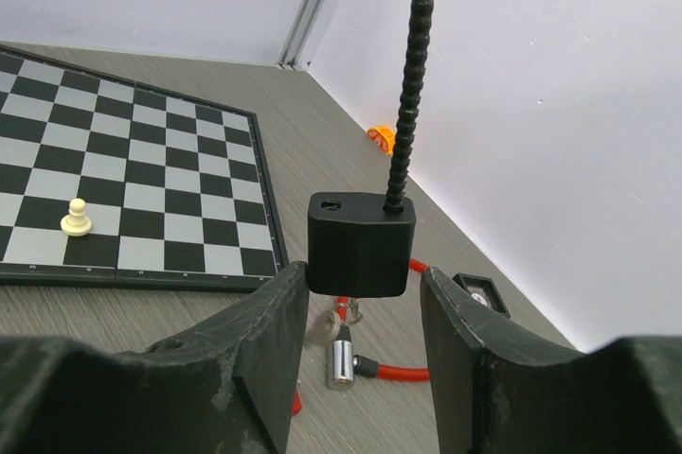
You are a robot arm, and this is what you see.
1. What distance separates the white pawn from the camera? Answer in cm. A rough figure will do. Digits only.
34
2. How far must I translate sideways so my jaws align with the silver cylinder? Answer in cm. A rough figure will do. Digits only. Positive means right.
-3
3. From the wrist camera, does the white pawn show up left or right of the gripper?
left
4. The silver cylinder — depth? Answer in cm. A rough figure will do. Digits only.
39
